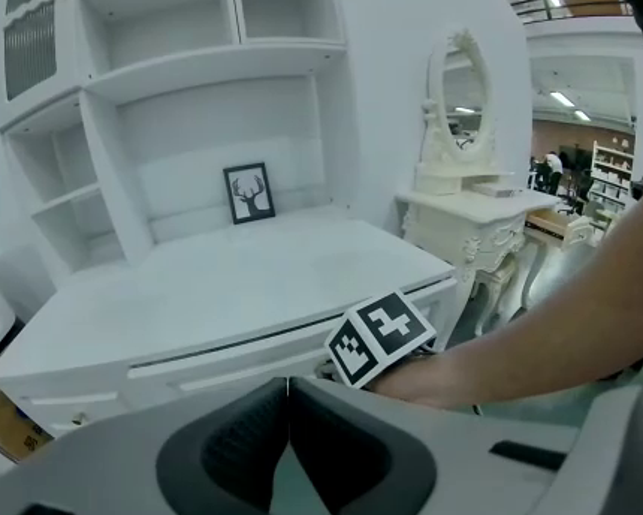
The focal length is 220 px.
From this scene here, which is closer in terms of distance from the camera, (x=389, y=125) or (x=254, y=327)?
(x=254, y=327)

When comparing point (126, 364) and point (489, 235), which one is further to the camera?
point (489, 235)

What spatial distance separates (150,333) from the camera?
0.302 metres

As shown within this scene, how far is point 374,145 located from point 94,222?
115.7cm

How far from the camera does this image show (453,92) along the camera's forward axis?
1.117m

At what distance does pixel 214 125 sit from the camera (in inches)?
26.34

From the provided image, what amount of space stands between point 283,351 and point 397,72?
3.916 ft

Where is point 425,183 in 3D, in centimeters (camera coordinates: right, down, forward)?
(51.8, -36.5, 107.6)

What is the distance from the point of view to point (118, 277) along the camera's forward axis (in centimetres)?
48.4

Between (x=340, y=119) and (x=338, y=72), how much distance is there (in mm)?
146

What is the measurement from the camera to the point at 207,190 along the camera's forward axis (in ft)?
2.403

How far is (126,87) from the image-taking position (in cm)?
40.5

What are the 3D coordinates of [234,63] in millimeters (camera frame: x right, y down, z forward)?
(-227, -554, 503)

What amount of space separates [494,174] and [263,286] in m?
1.476

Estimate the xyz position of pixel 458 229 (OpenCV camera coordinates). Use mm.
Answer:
(546, -112, 855)

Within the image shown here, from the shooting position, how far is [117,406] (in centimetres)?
24.7

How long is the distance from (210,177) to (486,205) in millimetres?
1120

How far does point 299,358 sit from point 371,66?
110.8 cm

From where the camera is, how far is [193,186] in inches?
27.87

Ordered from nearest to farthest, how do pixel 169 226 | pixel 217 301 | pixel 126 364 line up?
1. pixel 126 364
2. pixel 217 301
3. pixel 169 226

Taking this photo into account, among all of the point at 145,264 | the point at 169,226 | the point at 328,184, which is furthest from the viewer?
the point at 328,184

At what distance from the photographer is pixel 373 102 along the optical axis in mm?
878
